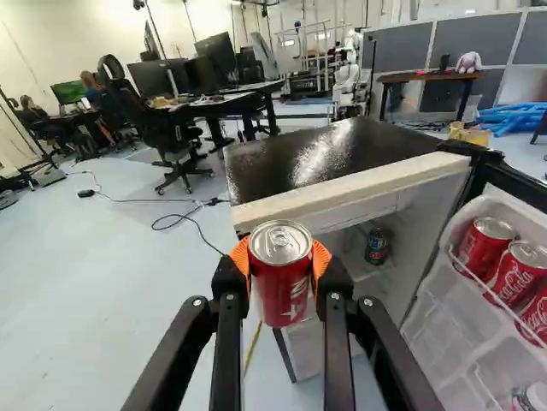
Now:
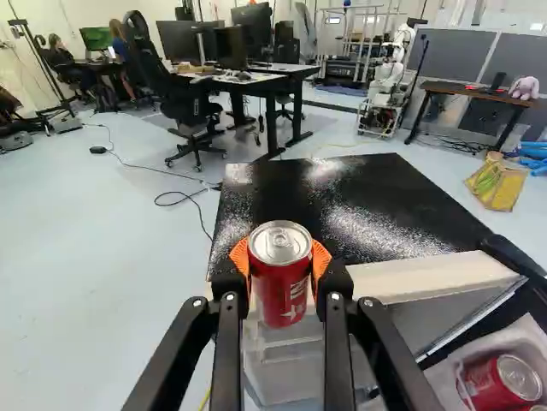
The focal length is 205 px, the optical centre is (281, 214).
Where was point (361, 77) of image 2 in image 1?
[324, 86]
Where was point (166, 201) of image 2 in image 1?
[163, 225]
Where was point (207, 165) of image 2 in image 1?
[196, 186]
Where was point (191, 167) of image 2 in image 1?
[182, 190]
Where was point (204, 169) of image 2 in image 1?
[194, 191]
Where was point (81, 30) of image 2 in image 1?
[52, 87]
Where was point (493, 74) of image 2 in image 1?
[439, 58]
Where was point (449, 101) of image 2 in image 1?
[406, 88]
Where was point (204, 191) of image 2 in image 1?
[199, 208]
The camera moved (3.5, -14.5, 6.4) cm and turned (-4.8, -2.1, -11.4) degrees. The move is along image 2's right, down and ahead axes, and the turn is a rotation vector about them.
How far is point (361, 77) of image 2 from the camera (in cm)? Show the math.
Match in image 1: (324, 86)
Lens distortion: small
Without the rotation = (324, 86) rotated by (4.8, 2.1, 11.4) degrees = (363, 72)
Parallax in y = 72 − 77 = -5 px, too small to triangulate
Estimated depth ≈ 502.8 cm
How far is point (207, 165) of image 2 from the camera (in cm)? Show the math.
Match in image 1: (196, 186)
Lens distortion: small
Without the rotation = (196, 186) rotated by (4.8, 2.1, 11.4) degrees = (212, 153)
Parallax in y = 153 − 165 = -12 px
Pixels from centre = 153 − 214 = -61 px
Depth = (focal length × move down − pixels from centre × move ahead) / parallax = (205 × (-14.5) − (-61) × 6.4) / (-12) = (-2972.5 − (-390.4)) / (-12) = -2582.1 / (-12) = 215.2 cm
